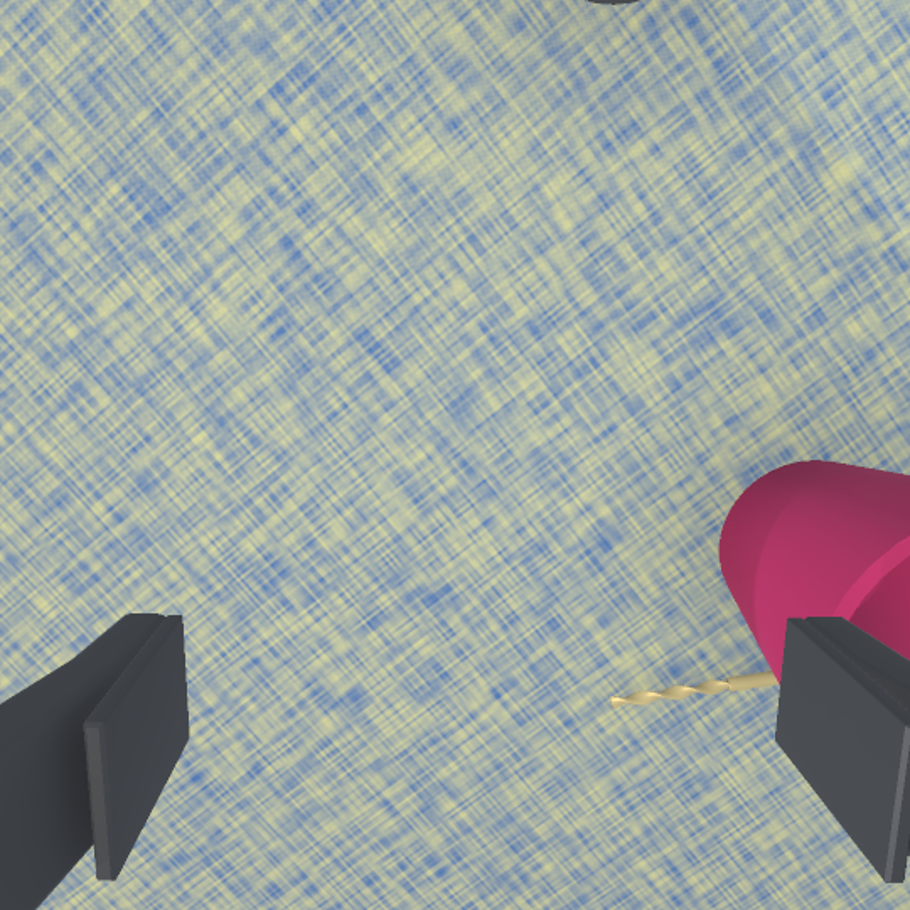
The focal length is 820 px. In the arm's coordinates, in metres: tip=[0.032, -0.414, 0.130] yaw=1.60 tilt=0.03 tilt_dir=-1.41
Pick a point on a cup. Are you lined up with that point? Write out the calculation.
Cup: at (865, 529)
Where the gripper would land: (468, 523)
Error right in the picture ≈ 0.069 m
Error up in the picture ≈ 0.019 m
Picture right, in the arm's axes = (cos(yaw), sin(yaw)) = (cos(1.60), sin(1.60)) = (-0.029, 1.000)
Picture up, in the arm's axes = (-sin(yaw), cos(yaw)) = (-1.000, -0.029)
Move = error right × picture right + error up × picture up = 0.069 × (-0.029, 1.000) + 0.019 × (-1.000, -0.029) = (-0.021, 0.068) m
Target = tip + move = (0.032, -0.414) + (-0.021, 0.068) = (0.011, -0.346) m
Distance to move = √((-0.021)² + 0.068²) = 0.071 m
Lined up (within 0.02 m)? 0.071 ≥ 0.02, so no
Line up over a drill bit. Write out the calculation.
Drill bit: at (703, 688)
Where the gripper would land: (468, 523)
Error right in the picture ≈ 0.064 m
Error up in the picture ≈ -0.044 m
Picture right, in the arm's axes = (cos(yaw), sin(yaw)) = (cos(1.60), sin(1.60)) = (-0.029, 1.000)
Picture up, in the arm's axes = (-sin(yaw), cos(yaw)) = (-1.000, -0.029)
Move = error right × picture right + error up × picture up = 0.064 × (-0.029, 1.000) + (-0.044) × (-1.000, -0.029) = (0.042, 0.065) m
Target = tip + move = (0.032, -0.414) + (0.042, 0.065) = (0.074, -0.349) m
Distance to move = √(0.042² + 0.065²) = 0.077 m
Already lined up (within 0.02 m)? 0.077 ≥ 0.02, so no
